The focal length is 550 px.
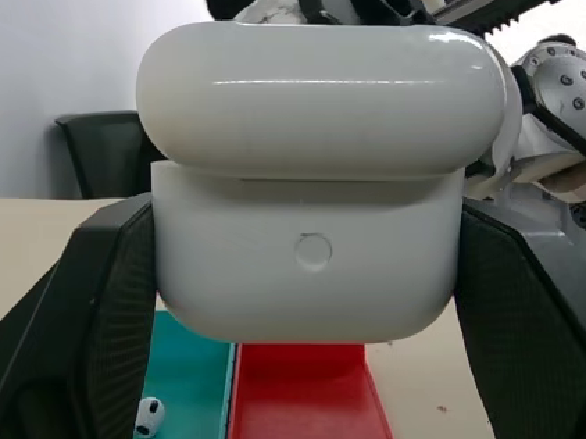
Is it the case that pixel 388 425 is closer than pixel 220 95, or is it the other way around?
pixel 220 95

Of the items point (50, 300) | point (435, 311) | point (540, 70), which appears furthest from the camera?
point (540, 70)

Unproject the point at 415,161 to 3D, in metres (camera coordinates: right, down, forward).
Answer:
(0.018, -0.008, 0.080)

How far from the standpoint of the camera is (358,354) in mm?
381

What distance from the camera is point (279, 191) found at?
0.282 ft

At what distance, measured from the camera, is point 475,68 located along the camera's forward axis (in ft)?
0.254

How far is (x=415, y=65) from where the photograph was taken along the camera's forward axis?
0.076 metres

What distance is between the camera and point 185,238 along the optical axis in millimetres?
89

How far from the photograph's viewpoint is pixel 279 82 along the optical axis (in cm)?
7.4

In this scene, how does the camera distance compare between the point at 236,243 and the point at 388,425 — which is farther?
the point at 388,425

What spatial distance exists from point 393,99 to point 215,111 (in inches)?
0.97

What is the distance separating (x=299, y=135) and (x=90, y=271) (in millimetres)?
33

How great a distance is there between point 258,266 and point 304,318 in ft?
0.037

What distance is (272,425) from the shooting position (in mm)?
325

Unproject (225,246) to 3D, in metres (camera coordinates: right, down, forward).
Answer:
(-0.011, 0.004, 0.087)

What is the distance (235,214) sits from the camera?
8.7cm

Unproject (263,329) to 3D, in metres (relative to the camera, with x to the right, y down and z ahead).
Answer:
(-0.005, 0.018, 0.090)

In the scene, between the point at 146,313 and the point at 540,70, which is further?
the point at 540,70

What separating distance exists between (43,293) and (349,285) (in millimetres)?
45

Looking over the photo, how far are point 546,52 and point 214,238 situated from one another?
23.5 cm

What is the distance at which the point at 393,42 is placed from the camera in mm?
78

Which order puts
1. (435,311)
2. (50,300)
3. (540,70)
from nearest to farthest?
(50,300)
(435,311)
(540,70)

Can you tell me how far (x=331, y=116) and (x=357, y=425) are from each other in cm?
28.3
